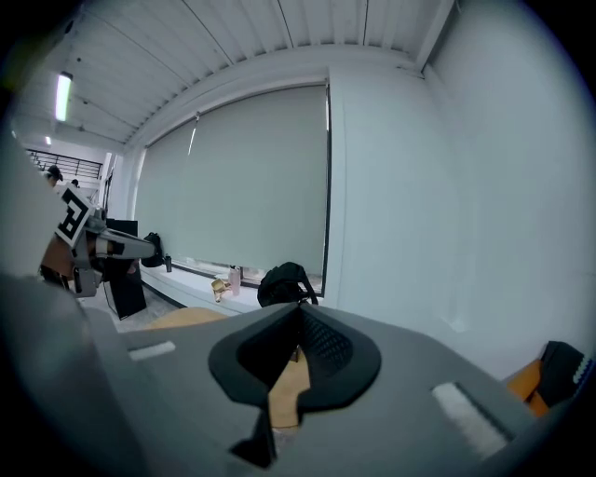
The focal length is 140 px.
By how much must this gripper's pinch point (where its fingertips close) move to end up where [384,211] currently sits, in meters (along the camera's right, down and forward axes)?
(0.541, -0.202, 0.705)

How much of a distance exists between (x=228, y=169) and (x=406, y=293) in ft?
6.17

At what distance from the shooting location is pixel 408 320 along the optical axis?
0.78 meters

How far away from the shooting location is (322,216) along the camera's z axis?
1139mm

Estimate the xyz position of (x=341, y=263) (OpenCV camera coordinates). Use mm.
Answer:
(265, 180, 878)

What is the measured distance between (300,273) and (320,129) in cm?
125.0

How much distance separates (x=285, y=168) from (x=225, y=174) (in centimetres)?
64.5

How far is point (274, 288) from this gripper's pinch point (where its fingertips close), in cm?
90.2

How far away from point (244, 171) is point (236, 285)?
1.07 metres

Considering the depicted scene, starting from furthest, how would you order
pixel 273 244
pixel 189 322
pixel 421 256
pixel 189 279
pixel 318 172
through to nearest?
pixel 189 279
pixel 273 244
pixel 318 172
pixel 421 256
pixel 189 322

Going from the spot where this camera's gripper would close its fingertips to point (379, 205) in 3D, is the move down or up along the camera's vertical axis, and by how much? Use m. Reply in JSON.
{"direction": "up", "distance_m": 0.243}

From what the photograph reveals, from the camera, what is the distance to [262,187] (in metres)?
1.22

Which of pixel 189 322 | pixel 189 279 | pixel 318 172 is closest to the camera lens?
pixel 189 322

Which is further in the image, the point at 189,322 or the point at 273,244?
the point at 273,244

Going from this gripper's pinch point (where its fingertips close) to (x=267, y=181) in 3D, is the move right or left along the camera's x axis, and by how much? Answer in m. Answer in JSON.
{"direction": "left", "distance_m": 0.285}

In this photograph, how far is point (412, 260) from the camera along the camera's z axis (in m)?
0.78

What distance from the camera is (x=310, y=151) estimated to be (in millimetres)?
1119

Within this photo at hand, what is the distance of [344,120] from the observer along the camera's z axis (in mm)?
831

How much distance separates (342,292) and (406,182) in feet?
2.80

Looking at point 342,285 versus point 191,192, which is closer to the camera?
point 342,285

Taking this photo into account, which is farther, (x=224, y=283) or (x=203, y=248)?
(x=203, y=248)

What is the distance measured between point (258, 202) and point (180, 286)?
4.218 ft

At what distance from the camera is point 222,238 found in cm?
133.2

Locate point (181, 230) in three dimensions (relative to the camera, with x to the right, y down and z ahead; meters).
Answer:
(-1.491, -0.060, 1.457)

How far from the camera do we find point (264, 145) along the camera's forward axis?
3.903ft

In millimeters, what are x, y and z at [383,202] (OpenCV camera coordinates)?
(530, -209, 811)

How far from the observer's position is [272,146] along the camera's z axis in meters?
1.18
